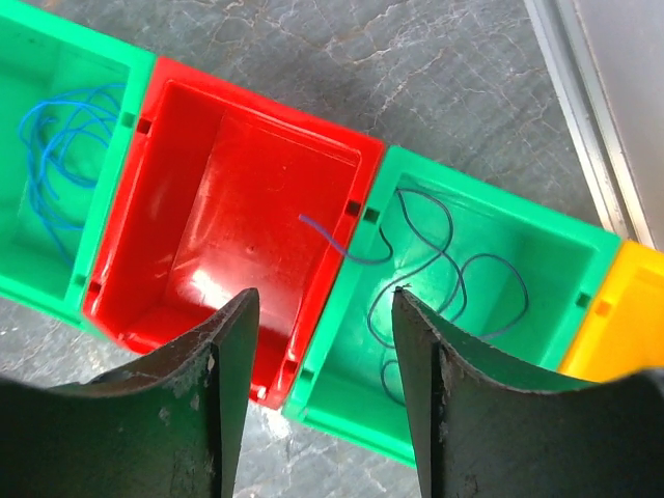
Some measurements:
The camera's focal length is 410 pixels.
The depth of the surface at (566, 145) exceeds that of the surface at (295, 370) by 4.7 cm.
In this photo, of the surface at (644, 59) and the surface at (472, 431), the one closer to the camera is the surface at (472, 431).
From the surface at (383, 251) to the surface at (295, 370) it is 10.2 cm.
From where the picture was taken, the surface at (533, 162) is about 26.4 cm away.
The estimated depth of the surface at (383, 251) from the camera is 27.4 cm.
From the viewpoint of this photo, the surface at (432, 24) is 25.8 cm away.
